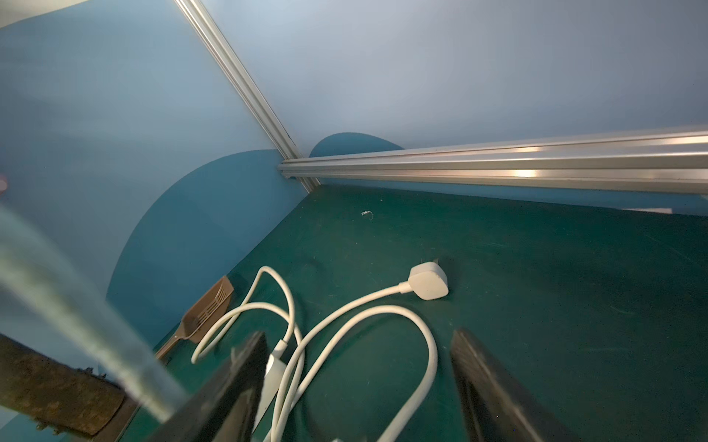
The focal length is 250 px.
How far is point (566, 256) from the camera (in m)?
0.228
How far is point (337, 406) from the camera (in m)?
0.232
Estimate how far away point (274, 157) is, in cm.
63.6
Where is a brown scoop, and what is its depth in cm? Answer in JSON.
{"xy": [205, 318], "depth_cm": 46.8}
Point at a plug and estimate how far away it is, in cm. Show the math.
Position in the image: (426, 281)
Opposite edges: (398, 287), (446, 277)
Span in pixels = √((446 - 398)² + (287 - 277)²) = 49 px
Real span ≈ 5.4 cm
Depth = focal length × real span / span in pixels = 250 × 5.4 / 49 = 27.6 cm
